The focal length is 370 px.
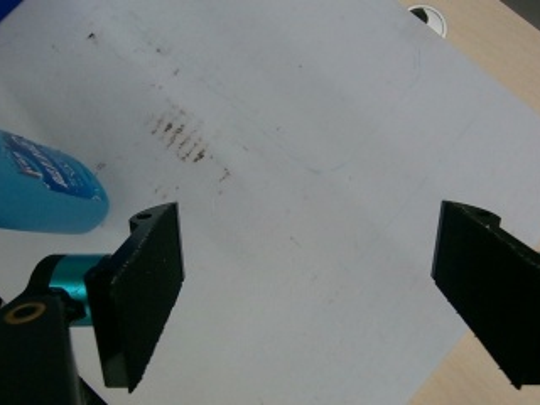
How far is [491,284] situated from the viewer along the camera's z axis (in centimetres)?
8.0

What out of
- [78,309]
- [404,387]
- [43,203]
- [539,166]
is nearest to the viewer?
[78,309]

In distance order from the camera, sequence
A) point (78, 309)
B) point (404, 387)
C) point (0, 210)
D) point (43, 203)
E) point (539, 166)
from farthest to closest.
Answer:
point (539, 166)
point (404, 387)
point (43, 203)
point (0, 210)
point (78, 309)

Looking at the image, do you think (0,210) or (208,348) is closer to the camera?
(0,210)

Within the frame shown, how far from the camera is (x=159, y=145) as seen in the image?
0.379m

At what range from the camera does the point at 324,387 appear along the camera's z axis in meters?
0.350

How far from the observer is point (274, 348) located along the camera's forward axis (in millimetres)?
355

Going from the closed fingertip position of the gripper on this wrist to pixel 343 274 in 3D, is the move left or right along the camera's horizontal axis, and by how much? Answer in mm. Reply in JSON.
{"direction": "right", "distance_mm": 63}

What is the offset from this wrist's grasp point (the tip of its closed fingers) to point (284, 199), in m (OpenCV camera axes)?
(0.006, -0.009, 0.258)

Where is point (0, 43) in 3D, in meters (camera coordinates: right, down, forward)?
(-0.293, -0.174, 0.396)

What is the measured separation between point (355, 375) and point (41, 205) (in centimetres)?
30.7

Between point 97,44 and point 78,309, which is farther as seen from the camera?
point 97,44

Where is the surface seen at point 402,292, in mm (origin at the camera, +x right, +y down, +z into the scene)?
(129, 88, 358)

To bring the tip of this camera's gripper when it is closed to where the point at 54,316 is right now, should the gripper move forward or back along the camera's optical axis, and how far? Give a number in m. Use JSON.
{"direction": "back", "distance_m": 0.052}

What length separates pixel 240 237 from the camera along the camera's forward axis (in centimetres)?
36.7

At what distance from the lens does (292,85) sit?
38.4 cm

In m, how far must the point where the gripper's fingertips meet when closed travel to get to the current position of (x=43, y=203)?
0.220

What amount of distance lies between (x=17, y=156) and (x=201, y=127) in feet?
0.589

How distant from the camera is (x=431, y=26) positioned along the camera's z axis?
16.17 inches

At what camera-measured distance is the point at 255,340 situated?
0.356 meters

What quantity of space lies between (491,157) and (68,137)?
17.27 inches

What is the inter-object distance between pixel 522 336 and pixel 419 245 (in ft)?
1.012

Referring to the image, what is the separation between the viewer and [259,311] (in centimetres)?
35.9

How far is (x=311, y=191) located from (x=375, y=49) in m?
0.167

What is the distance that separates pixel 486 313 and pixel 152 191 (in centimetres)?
33.9

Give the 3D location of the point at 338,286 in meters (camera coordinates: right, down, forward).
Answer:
(0.067, 0.082, 0.360)

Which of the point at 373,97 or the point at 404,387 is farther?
the point at 373,97
